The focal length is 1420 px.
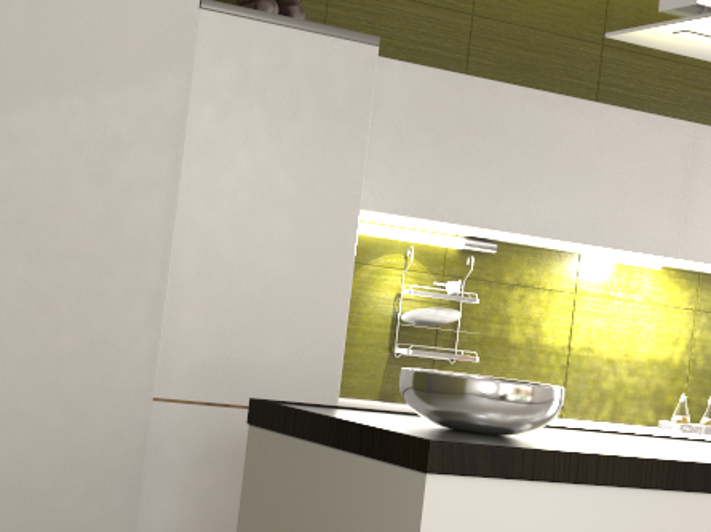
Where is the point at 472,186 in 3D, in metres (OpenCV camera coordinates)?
(0.33, -0.23, 4.16)

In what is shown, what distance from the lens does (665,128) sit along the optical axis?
4.51 meters

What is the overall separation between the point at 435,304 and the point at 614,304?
71cm

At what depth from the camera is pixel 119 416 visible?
3472 millimetres

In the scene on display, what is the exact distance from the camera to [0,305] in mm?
3315

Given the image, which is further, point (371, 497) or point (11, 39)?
point (11, 39)

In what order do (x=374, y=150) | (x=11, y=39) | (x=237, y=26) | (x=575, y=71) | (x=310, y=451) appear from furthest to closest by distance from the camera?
1. (x=575, y=71)
2. (x=374, y=150)
3. (x=237, y=26)
4. (x=11, y=39)
5. (x=310, y=451)

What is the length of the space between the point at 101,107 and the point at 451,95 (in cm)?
113

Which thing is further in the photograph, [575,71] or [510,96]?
[575,71]

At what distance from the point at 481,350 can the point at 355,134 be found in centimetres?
108

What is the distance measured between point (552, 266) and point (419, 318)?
0.61 metres

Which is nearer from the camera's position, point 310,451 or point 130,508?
point 310,451

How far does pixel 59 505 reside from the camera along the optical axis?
3.40 meters

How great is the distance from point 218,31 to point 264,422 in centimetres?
121

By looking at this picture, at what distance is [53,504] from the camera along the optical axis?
11.1 feet

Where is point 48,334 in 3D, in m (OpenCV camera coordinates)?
(-0.74, 0.17, 3.38)

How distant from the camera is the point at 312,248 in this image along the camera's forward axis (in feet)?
12.3

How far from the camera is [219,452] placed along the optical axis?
143 inches

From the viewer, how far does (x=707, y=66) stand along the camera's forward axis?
504 cm

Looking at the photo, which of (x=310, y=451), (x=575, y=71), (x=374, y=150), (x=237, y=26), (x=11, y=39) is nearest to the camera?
(x=310, y=451)

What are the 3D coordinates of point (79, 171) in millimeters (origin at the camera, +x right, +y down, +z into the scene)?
(-673, -230, 3407)

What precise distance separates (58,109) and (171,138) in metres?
0.30

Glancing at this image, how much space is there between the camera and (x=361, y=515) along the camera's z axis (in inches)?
97.4
